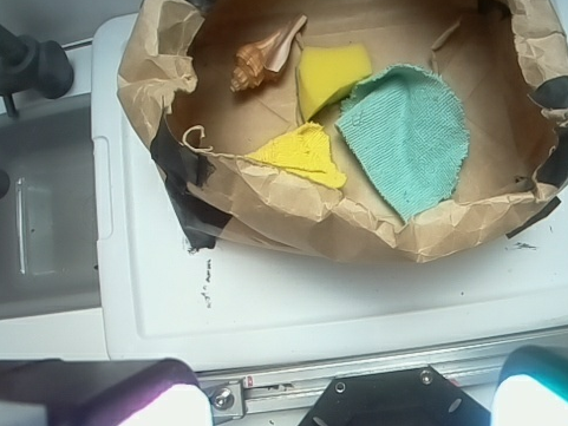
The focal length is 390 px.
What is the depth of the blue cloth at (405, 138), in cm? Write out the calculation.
Actual size ≈ 8.4 cm
Edges: (361, 166), (461, 104)
Apparent size = √((461 − 361)² + (166 − 104)²) = 118 px
Distance = focal length × actual size ÷ apparent size = 390 × 8.4 ÷ 118 = 27.8 cm
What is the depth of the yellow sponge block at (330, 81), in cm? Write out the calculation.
Actual size ≈ 4.5 cm
Edges: (298, 83), (358, 81)
Apparent size = √((358 − 298)² + (83 − 81)²) = 60 px
Distance = focal length × actual size ÷ apparent size = 390 × 4.5 ÷ 60 = 29.2 cm
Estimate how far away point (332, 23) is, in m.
0.31
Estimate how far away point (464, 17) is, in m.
0.30
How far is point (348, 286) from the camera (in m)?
0.29
